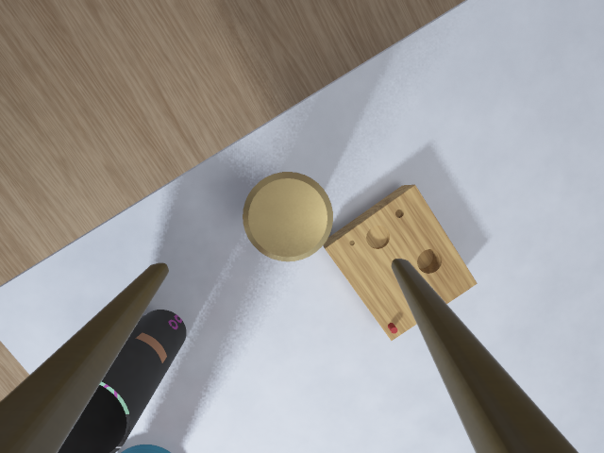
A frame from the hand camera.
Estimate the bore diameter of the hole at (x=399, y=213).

9 millimeters

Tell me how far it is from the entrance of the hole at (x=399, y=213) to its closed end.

6 millimeters

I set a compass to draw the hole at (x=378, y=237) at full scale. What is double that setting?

24 millimeters

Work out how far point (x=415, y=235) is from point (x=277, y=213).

173 millimeters

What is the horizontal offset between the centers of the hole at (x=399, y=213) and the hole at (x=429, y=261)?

61 millimeters

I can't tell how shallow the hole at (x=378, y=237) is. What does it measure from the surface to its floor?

6 millimeters

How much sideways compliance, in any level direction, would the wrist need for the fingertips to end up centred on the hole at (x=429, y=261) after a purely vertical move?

154 millimeters

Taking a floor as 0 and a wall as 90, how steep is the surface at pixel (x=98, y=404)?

86 degrees

